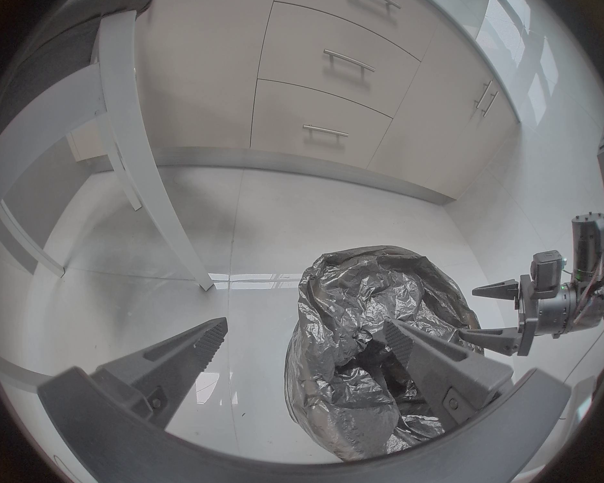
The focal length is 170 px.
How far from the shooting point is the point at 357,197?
0.685 metres

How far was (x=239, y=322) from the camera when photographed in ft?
1.028

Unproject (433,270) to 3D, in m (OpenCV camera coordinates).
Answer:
(0.161, 0.036, 0.170)

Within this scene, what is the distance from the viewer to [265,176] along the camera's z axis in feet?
2.028

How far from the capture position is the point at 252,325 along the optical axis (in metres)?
0.317

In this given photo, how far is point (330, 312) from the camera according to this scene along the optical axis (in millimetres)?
117

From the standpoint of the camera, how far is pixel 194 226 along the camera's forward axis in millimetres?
416

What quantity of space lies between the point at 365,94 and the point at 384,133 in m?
0.163

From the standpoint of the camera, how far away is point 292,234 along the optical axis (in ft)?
1.585

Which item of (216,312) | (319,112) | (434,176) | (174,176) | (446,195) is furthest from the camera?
(446,195)

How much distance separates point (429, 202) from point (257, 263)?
113.4 centimetres

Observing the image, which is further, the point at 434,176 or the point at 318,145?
the point at 434,176

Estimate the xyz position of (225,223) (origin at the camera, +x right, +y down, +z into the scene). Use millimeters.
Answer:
(-217, -52, 448)

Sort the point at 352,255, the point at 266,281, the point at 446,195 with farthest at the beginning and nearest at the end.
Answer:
1. the point at 446,195
2. the point at 266,281
3. the point at 352,255

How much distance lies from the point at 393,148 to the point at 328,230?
0.426 m

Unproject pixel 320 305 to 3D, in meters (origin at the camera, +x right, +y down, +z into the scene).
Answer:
(0.013, 0.047, 0.117)

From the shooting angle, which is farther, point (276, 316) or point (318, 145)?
point (318, 145)

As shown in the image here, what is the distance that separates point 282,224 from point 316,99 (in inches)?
15.38

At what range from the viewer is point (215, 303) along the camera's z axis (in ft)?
1.059

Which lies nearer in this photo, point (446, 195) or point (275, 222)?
point (275, 222)

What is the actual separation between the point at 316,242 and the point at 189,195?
435 mm

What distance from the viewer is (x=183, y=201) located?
0.454 metres

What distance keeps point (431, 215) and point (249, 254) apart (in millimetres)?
988
